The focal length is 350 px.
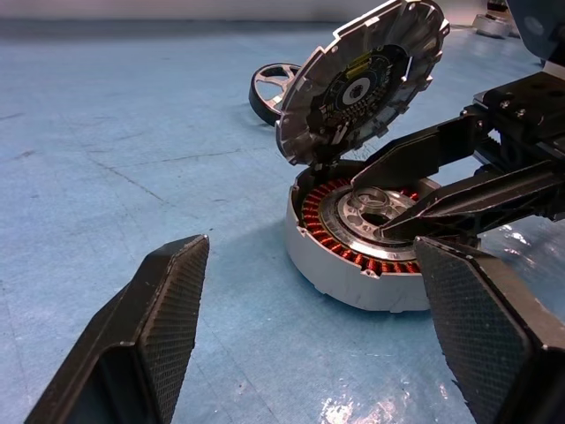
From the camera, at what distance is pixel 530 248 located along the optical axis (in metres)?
0.24

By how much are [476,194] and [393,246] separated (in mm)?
42

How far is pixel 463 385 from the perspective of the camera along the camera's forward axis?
0.260ft

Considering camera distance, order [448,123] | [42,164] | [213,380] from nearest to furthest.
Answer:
1. [213,380]
2. [448,123]
3. [42,164]

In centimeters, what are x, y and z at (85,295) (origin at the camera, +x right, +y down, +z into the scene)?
(-9.3, 3.8, 16.3)

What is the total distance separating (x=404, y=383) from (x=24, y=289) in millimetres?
178

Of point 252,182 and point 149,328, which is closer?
point 149,328

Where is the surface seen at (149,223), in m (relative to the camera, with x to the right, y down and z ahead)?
(-0.079, 0.005, 0.207)

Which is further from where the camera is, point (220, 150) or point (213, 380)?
point (220, 150)

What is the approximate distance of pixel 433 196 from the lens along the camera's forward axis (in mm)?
155

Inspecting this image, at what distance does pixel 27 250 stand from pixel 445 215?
20.5 cm

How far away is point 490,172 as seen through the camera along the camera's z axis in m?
0.15

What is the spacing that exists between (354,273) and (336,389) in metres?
0.05

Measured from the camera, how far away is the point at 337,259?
157mm

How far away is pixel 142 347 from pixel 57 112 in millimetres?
320

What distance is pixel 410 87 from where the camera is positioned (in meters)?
0.17

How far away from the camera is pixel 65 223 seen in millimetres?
199

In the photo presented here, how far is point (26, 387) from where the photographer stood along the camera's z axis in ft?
0.42

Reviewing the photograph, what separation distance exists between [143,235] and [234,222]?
0.05m

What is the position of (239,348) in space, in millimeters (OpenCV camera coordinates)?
(-19, 59, 153)

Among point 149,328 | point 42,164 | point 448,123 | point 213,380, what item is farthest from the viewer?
point 42,164

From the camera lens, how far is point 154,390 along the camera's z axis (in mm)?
65

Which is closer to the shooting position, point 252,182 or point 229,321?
point 229,321
